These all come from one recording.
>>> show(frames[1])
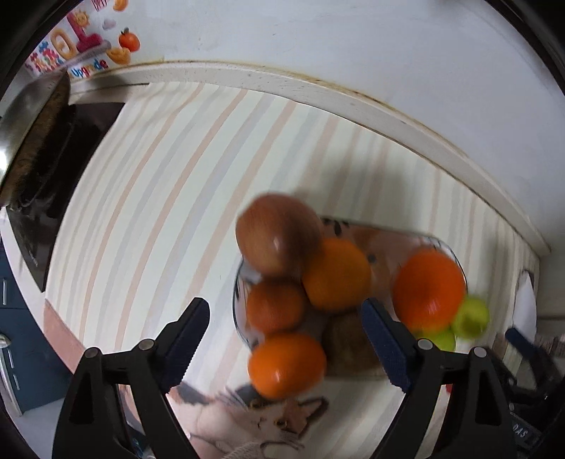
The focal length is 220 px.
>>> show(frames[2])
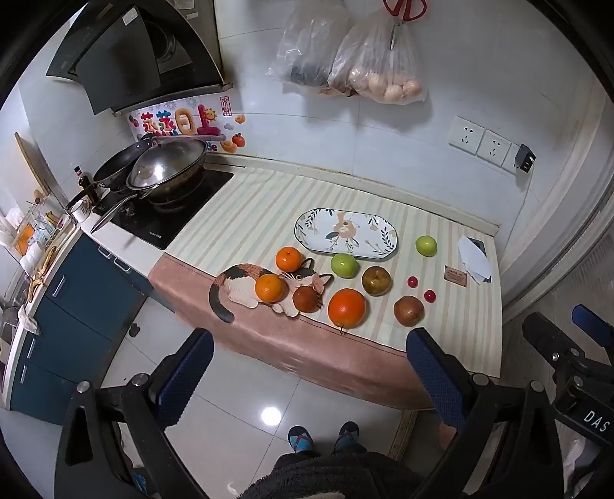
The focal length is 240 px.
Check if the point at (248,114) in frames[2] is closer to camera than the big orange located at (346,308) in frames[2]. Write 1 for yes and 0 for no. 0
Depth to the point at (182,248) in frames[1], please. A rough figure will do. I'd estimate 22 centimeters.
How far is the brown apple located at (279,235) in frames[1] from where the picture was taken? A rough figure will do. I'd estimate 14 centimeters.
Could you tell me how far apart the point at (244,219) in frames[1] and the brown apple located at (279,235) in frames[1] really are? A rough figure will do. Best guess: 3 centimeters.
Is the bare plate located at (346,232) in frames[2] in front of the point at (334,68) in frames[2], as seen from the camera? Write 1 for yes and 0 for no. 0
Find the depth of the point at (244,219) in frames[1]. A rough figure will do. Roughly 15 centimeters from the viewpoint.
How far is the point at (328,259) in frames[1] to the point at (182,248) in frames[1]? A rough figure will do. Roughly 16 centimeters in a straight line.
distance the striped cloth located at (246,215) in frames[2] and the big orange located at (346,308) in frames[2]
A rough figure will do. ~43 centimeters
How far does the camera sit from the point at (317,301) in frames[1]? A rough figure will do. The depth is 17 centimeters.
